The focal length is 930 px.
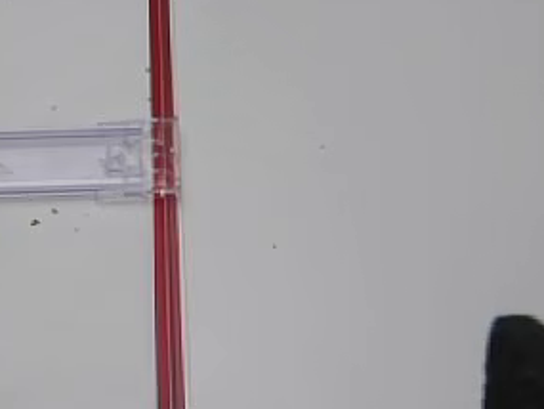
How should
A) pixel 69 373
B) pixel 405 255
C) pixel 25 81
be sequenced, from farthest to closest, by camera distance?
pixel 25 81
pixel 405 255
pixel 69 373

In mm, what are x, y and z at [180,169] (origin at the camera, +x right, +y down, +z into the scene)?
(-40, -15, 405)

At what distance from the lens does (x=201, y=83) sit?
16.99 inches

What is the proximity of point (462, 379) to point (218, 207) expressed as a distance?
0.118 meters

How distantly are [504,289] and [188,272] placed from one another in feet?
0.418

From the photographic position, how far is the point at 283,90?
1.423ft

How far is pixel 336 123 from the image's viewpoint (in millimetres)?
426

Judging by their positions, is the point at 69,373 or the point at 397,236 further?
the point at 397,236

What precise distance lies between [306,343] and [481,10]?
0.204 metres

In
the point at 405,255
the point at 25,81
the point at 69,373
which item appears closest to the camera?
the point at 69,373

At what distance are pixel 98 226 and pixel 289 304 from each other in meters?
0.085

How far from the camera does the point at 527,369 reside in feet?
0.354

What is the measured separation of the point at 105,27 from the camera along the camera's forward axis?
0.446 m

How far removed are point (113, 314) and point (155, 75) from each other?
12.3 centimetres

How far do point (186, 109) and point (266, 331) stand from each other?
0.113 meters

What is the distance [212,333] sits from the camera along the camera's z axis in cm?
36.6

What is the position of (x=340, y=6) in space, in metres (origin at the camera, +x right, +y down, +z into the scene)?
(0.035, -0.099, 0.465)

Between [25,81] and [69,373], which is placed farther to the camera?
[25,81]

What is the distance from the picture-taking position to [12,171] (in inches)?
15.65

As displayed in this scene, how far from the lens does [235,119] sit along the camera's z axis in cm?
42.2

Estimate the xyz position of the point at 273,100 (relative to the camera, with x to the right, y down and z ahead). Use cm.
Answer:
(0.1, -4.8, 43.0)

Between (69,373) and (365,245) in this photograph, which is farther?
(365,245)

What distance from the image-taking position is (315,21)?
0.458m
